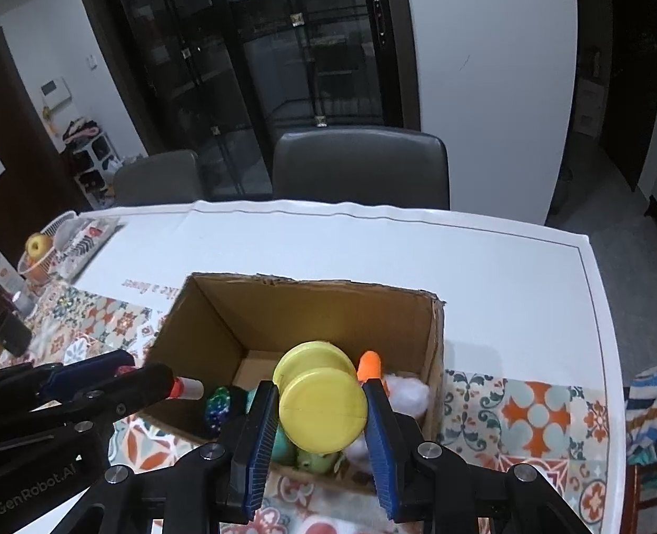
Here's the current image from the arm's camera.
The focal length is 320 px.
Check whether the camera can see a yellow cup-shaped toy. True or false? true
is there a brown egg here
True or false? false
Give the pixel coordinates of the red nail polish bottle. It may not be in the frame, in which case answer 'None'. None
